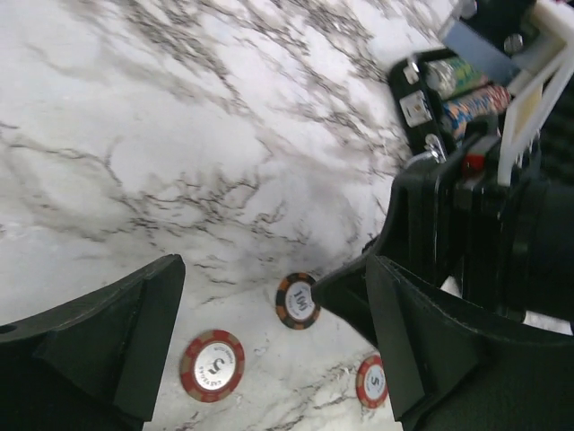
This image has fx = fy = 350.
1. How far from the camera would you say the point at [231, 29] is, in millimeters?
249 mm
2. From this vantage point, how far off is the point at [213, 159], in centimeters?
22.5 cm
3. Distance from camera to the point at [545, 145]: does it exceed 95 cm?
Nope
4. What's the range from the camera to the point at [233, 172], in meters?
0.233 m
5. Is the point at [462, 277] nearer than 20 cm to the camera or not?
Yep
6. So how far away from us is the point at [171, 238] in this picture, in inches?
7.9 in
